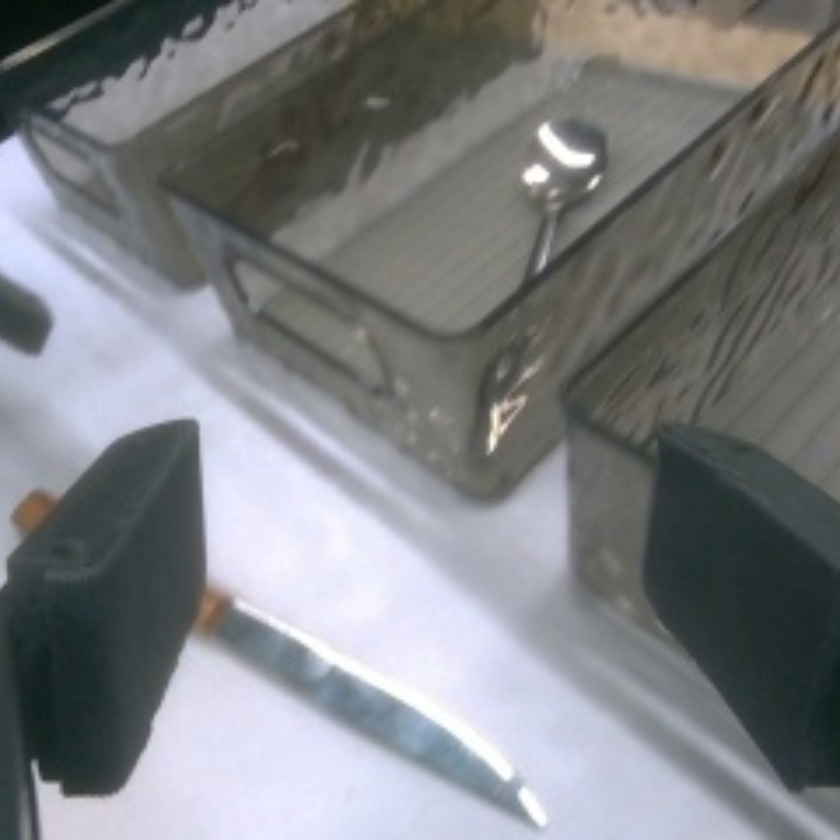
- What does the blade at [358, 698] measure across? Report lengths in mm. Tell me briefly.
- The width of the blade at [358, 698] is 16 millimetres.
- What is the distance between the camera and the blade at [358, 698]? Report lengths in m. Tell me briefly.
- The distance from the camera to the blade at [358, 698] is 0.212 metres.
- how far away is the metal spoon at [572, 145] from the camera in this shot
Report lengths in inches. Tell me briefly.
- The camera sees the metal spoon at [572, 145] at a depth of 12.7 inches.
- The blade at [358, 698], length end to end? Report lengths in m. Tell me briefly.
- Measured end to end, the blade at [358, 698] is approximately 0.102 metres.
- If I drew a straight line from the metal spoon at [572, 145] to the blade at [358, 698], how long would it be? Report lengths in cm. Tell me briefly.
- distance from the metal spoon at [572, 145] to the blade at [358, 698] is roughly 24.1 centimetres
